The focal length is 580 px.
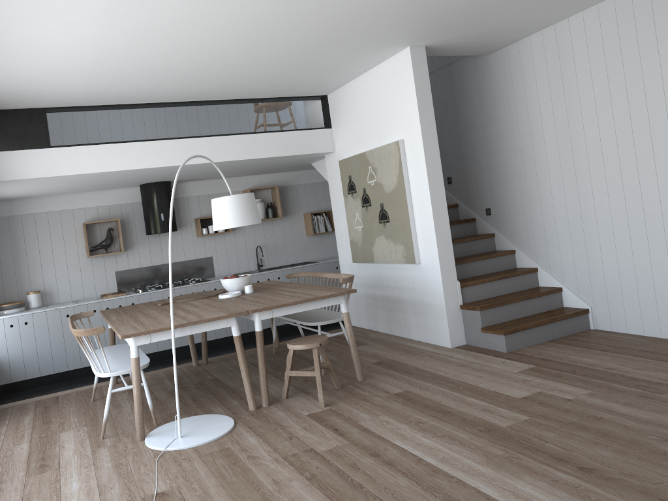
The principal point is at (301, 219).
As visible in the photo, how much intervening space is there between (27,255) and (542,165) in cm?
616

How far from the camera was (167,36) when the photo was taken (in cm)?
425

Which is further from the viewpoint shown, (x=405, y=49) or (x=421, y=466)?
(x=405, y=49)

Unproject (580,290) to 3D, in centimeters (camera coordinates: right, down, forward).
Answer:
(263, 67, 542)

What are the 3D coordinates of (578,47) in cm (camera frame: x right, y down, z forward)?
(247, -153, 512)

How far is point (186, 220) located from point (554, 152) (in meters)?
4.86

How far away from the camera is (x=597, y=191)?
202 inches

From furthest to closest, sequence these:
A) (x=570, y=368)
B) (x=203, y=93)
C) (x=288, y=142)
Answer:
(x=288, y=142), (x=203, y=93), (x=570, y=368)

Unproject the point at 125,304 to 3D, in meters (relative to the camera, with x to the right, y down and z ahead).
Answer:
(-2.19, 1.07, 7.22)

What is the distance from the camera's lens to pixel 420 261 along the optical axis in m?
5.65

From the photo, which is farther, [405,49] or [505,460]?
[405,49]

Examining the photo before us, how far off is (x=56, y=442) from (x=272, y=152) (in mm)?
3733

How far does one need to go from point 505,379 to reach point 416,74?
2.83m

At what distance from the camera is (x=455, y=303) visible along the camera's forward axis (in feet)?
17.8

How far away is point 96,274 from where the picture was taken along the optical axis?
7644mm

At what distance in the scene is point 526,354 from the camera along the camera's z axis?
482cm

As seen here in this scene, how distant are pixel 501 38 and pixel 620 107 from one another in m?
1.32

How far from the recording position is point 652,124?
15.1 feet

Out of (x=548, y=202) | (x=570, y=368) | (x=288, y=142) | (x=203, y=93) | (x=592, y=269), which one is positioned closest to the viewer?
(x=570, y=368)

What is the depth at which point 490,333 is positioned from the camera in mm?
5091

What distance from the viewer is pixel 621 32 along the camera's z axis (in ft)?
15.5

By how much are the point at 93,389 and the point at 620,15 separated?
5.56 meters

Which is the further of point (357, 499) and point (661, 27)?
point (661, 27)
